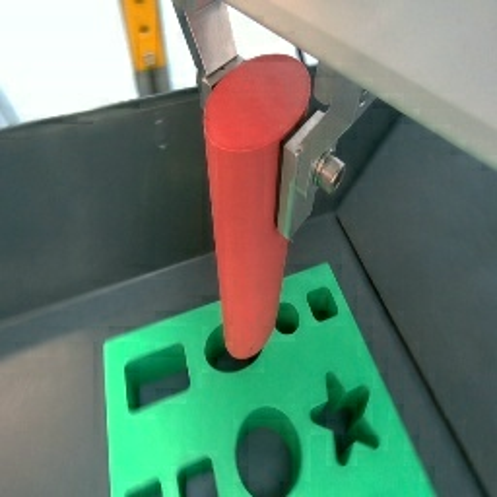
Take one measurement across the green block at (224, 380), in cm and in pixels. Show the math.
Physical size: about 23.9 cm
Edges: (105, 380), (381, 380)
Size in pixels = 381 - 105 = 276 px
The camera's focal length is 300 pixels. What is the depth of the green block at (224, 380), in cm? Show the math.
Depth = focal length * physical size / size in pixels = 300 * 23.9 / 276 = 26.0 cm
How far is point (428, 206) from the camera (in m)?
0.33
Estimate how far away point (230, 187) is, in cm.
11.4
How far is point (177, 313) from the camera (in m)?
0.34
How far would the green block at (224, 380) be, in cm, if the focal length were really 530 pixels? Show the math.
Depth = focal length * physical size / size in pixels = 530 * 23.9 / 276 = 45.9 cm
